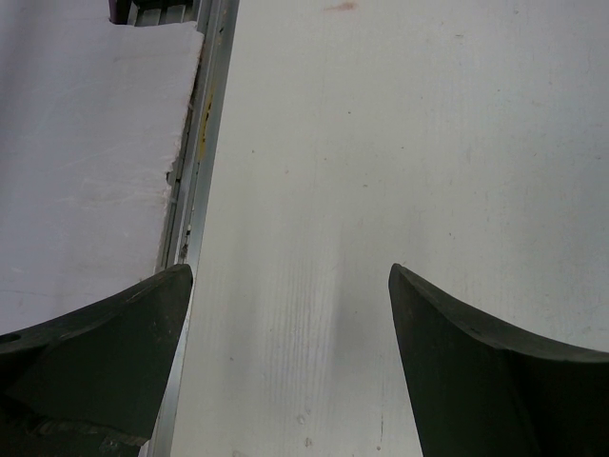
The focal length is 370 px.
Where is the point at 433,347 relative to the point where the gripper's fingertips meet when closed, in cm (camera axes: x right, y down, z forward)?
(4.2, 1.5, -4.8)

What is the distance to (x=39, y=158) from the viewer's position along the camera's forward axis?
0.39 m

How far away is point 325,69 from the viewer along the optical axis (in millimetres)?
322

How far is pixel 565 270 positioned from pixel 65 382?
276 millimetres

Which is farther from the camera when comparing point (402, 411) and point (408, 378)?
point (402, 411)

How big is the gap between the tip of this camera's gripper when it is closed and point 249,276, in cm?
15.3

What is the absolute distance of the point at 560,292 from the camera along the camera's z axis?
9.42 inches

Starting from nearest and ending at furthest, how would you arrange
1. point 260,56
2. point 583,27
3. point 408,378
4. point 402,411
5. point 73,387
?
1. point 73,387
2. point 408,378
3. point 402,411
4. point 583,27
5. point 260,56

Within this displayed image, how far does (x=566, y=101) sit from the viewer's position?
0.869 feet

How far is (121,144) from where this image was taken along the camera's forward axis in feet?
1.18

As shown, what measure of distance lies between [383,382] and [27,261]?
34.8 cm

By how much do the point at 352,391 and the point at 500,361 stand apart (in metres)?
0.21

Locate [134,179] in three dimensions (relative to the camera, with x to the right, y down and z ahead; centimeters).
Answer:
(-15.9, -5.1, 34.6)

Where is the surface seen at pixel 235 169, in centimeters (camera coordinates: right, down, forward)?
(-6.0, -5.5, 32.3)

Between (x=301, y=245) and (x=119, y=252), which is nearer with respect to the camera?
(x=301, y=245)

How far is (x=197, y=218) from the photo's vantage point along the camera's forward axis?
323mm

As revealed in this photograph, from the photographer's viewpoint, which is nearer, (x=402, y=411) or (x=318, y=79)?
(x=402, y=411)

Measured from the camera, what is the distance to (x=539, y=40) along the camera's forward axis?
11.02 inches

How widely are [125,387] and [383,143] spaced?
0.25 m

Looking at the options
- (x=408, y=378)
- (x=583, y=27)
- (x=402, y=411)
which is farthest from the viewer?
(x=583, y=27)

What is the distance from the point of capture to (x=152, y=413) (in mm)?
116

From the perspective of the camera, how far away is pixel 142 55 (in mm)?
381

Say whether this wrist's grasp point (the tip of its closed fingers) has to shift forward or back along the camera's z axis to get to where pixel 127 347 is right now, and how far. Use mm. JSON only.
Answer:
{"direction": "back", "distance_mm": 51}

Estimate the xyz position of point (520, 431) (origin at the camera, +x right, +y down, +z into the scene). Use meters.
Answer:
(0.038, 0.035, 0.065)

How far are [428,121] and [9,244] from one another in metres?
0.41

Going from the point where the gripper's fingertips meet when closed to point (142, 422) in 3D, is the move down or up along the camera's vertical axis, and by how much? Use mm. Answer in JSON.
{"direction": "down", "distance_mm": 38}

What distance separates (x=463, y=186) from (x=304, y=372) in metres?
0.18
